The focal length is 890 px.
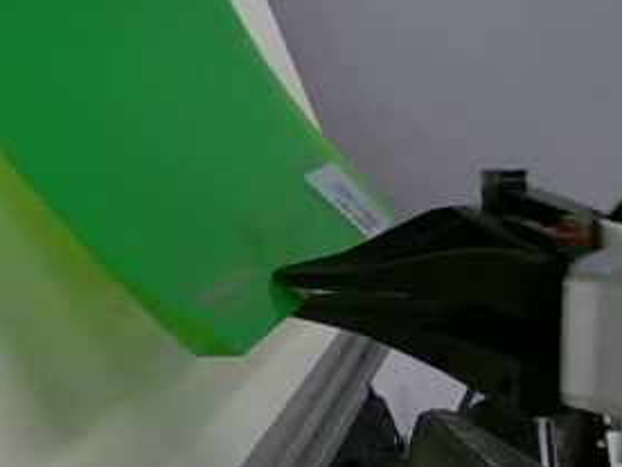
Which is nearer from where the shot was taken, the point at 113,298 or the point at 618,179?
the point at 113,298

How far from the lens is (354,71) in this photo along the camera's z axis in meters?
0.743

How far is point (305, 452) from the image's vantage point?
516 millimetres

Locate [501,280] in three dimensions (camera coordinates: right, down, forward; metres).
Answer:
(0.061, 0.016, 0.297)

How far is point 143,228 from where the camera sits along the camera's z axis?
0.346 meters

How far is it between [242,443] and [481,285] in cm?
19.8

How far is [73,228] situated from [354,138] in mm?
463

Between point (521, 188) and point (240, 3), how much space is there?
0.340 metres

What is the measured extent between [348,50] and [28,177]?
0.453 m

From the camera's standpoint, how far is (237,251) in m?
0.373

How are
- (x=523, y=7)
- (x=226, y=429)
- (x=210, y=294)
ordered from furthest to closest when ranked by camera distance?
(x=523, y=7) → (x=226, y=429) → (x=210, y=294)

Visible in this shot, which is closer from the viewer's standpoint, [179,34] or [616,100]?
[179,34]

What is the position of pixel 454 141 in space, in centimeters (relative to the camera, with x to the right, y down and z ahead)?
(11.3, -7.2, 74.2)

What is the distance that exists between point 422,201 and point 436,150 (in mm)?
45

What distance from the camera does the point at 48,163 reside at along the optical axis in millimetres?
338

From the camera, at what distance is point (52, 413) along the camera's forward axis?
1.094ft

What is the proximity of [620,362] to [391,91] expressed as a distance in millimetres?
518

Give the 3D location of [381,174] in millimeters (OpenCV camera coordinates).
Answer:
(57, -48, 764)

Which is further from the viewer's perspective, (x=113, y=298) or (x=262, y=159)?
(x=262, y=159)

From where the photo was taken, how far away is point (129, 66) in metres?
0.421

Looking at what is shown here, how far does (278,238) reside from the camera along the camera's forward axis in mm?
403

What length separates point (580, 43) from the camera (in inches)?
27.55

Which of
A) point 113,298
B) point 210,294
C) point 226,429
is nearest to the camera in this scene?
point 210,294
